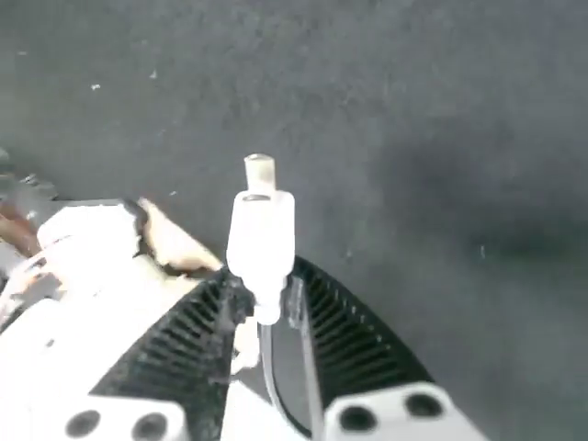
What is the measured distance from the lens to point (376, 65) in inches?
4.37

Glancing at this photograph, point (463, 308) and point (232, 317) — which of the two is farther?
point (463, 308)

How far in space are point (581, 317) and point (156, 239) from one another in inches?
6.88

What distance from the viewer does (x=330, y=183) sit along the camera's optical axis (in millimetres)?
140

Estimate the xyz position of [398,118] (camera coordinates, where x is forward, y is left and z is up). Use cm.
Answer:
(11.7, -3.1, 2.8)

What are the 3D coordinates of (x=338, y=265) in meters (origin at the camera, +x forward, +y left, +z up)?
(0.165, -0.020, -0.020)

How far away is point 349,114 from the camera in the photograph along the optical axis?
122 mm

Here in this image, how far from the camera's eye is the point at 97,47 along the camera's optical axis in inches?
5.67

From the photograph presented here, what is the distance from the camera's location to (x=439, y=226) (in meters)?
0.134

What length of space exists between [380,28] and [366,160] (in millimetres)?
39

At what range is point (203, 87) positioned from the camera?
137mm

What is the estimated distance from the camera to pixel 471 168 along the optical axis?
118 millimetres

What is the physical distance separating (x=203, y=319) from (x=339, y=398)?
0.039 metres

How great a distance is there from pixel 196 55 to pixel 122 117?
0.047m

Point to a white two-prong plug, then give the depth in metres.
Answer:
(262, 226), 0.111 metres

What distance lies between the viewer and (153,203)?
0.612 ft

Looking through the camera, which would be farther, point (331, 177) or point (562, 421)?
point (562, 421)
